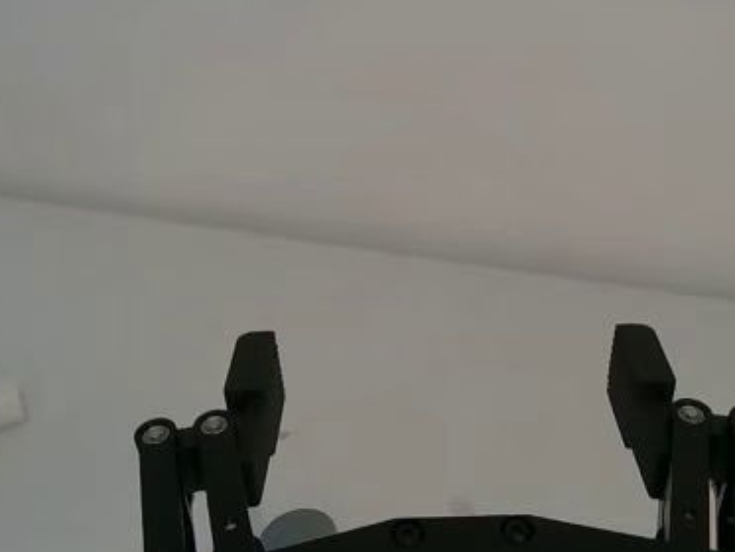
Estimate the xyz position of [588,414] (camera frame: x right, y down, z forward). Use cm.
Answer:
(9.4, 5.9, 32.7)

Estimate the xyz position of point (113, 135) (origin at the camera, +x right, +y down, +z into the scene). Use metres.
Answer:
(-0.163, -0.091, 0.507)

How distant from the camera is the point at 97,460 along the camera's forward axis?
1.019ft

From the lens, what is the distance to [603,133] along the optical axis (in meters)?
0.409

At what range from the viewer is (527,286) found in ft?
1.348

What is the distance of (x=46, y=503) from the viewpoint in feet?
0.965

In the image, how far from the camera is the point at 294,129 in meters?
0.464

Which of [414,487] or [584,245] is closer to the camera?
[414,487]

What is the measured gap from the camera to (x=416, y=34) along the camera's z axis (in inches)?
16.32

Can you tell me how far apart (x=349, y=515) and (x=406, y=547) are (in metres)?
0.180

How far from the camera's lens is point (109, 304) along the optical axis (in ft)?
1.312

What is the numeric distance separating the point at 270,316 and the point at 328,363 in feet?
0.157

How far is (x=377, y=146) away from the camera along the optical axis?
454 millimetres

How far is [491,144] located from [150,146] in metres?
0.219

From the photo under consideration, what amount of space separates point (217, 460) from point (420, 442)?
0.179 metres

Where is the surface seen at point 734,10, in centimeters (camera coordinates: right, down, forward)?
(17.8, -12.9, 36.2)

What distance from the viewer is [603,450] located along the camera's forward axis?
31.0cm

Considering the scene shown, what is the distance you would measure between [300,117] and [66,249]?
0.154 metres

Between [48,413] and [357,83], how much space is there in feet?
0.772

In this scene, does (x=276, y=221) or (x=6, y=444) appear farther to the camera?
(x=276, y=221)

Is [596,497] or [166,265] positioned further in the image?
[166,265]
